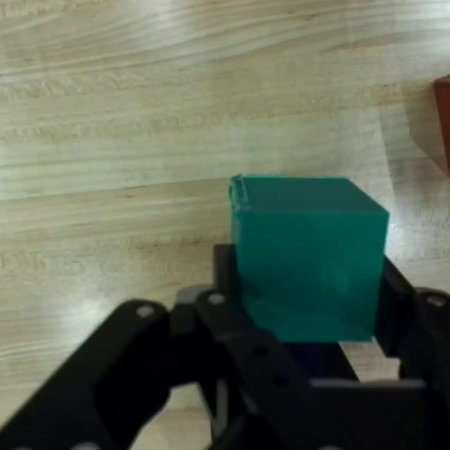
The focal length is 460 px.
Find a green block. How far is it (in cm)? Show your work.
Pixel: (308, 220)
Opposite edges: (236, 257), (382, 261)
Size in the image = sqrt((382 - 236)^2 + (261 - 257)^2) = 146 px
Real size ≈ 4.4 cm
Depth = focal length * real size / size in the image = 460 * 4.4 / 146 = 13.9 cm
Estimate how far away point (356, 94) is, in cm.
21.0
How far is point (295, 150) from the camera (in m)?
0.218
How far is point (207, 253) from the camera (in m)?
0.233
